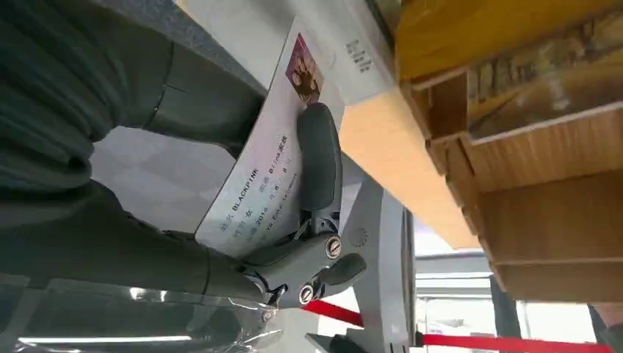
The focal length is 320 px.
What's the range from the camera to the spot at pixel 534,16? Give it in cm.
About 12 cm.

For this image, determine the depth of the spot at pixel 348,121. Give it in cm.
Somewhere near 29 cm.

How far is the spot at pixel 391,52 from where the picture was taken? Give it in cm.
Estimated at 18 cm.

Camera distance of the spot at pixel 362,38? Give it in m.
It's about 0.17 m away.

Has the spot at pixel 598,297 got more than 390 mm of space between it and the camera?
No

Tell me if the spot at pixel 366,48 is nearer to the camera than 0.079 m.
No

